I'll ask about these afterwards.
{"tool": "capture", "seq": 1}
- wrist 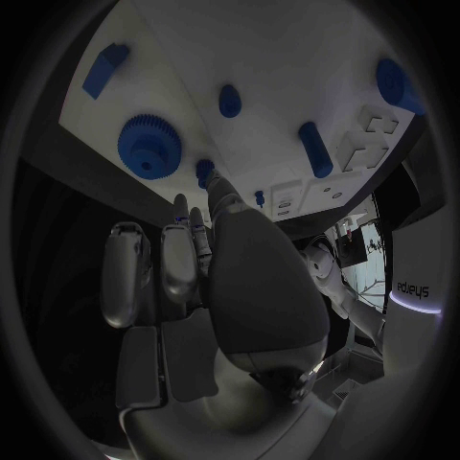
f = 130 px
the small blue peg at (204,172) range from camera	13.1 centimeters
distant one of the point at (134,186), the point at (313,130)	the point at (134,186)
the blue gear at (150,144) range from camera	8.7 centimeters
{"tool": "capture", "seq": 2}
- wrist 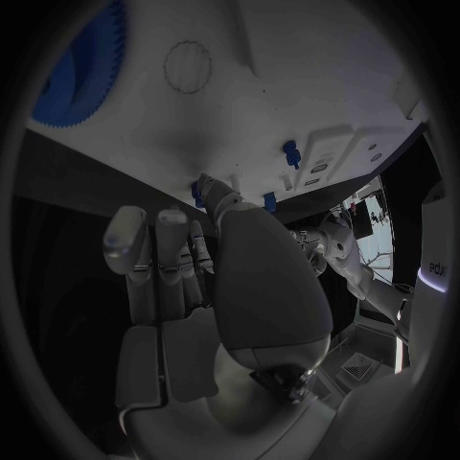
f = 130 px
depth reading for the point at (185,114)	6.5 centimeters
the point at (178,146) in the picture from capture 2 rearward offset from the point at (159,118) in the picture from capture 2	2.5 centimeters
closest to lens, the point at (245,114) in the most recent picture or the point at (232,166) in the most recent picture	the point at (245,114) in the most recent picture
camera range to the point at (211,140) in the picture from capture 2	9.0 centimeters
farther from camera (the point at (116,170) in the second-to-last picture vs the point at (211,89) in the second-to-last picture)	the point at (116,170) in the second-to-last picture
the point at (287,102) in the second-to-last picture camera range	7.1 centimeters
